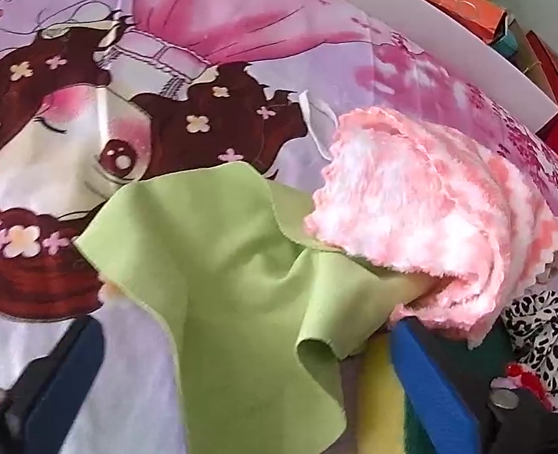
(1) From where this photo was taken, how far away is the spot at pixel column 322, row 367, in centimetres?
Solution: 11.3
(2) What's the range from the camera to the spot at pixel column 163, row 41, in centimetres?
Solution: 21.5
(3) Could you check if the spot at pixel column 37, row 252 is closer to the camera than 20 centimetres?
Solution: Yep
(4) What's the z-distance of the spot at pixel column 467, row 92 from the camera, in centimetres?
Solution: 34.3
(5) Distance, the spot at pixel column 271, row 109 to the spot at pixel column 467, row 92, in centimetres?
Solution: 24.4
